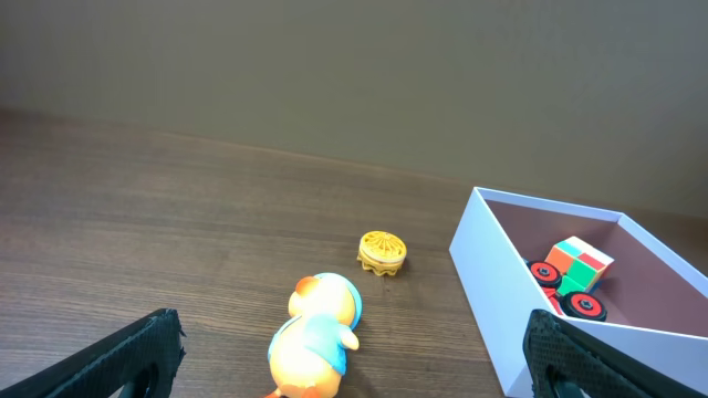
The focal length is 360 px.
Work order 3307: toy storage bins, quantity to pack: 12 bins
Pixel (x=331, y=253) or pixel (x=493, y=135), farther from camera?
pixel (x=493, y=135)

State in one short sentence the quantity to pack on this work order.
The quantity to pack is 12 bins.

Let me know whether pixel (x=218, y=345) is farther from the camera than 6 inches. Yes or no?
yes

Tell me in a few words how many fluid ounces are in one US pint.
16 US fluid ounces

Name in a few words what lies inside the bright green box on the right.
The box is pale lavender, not green; it holds colourful toys.

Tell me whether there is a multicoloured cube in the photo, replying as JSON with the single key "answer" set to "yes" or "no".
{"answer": "yes"}

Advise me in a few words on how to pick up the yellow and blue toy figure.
Grip gently around its body.

Which is further into the scene, the duck at pixel (x=315, y=348) or pixel (x=332, y=115)?
pixel (x=332, y=115)

